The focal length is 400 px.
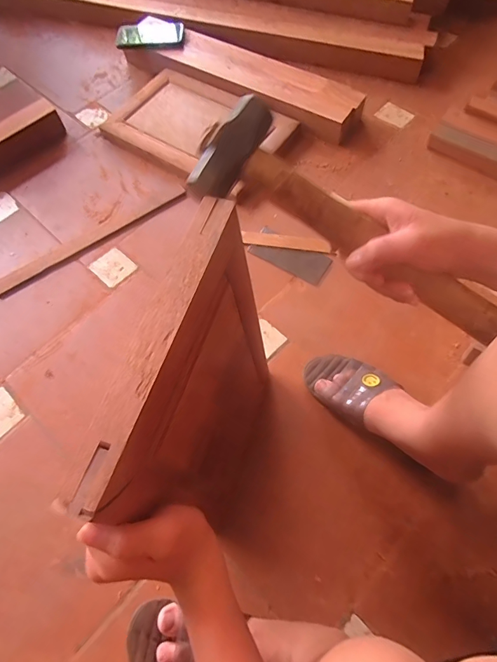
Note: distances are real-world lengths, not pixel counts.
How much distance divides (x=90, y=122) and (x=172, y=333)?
2.892 ft

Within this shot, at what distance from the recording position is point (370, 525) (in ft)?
1.785

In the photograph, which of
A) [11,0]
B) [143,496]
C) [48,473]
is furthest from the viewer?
[11,0]

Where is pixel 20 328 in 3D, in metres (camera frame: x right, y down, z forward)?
(-0.405, -0.005, 0.706)

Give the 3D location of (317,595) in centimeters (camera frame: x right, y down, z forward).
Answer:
(8.9, 34.1, 51.1)

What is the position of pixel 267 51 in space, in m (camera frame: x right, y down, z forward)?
(0.048, -0.687, 0.975)

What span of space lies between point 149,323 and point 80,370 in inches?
17.82

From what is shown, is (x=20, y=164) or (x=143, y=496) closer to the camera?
(x=143, y=496)

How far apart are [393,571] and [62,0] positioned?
1527 mm

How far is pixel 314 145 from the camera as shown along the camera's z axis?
0.853 metres

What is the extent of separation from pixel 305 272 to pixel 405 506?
0.400 meters

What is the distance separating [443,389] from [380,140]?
1.791ft

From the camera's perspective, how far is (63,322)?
703mm

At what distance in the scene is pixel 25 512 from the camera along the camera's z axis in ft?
1.870

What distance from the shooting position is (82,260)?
29.63 inches

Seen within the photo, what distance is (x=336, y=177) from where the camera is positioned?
799 millimetres

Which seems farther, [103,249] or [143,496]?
[103,249]

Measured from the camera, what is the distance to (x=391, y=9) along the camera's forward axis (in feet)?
2.956

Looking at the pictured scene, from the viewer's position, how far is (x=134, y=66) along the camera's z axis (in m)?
0.994

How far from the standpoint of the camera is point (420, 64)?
87.4 centimetres

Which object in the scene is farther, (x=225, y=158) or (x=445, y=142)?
(x=445, y=142)

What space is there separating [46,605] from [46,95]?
3.535ft

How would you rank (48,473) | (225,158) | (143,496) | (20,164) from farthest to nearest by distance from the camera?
(20,164), (48,473), (225,158), (143,496)
